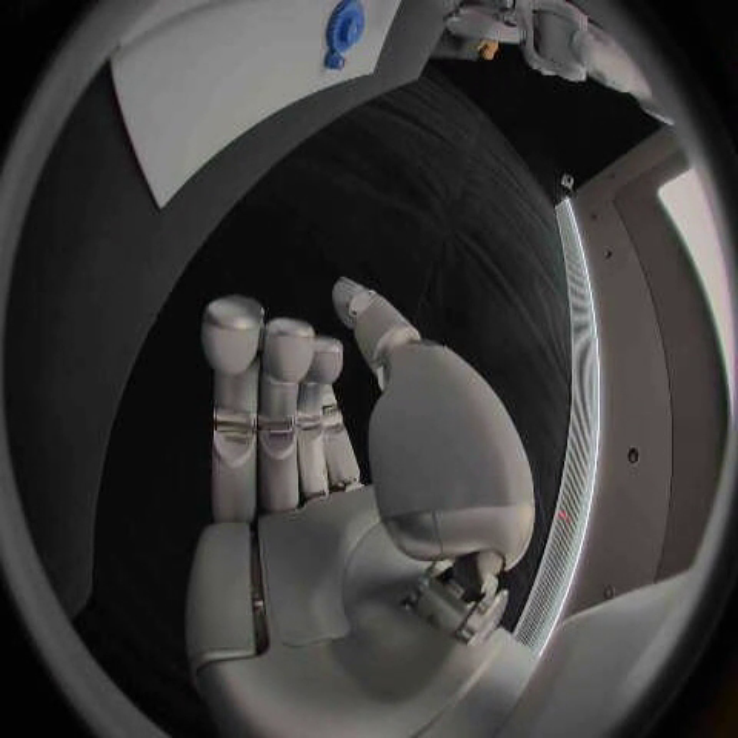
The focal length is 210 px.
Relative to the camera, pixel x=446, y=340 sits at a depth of 78.9 cm.
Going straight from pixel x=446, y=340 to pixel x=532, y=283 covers 98.5 cm.
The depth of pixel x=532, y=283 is 111.2 cm.
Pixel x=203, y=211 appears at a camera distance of 14.6 cm.
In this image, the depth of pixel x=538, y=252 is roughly 120.3 cm.
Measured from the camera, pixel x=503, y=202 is 105.9 cm away.
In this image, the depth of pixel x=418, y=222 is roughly 76.8 cm.
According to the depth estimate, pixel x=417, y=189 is 77.7 cm from the camera.
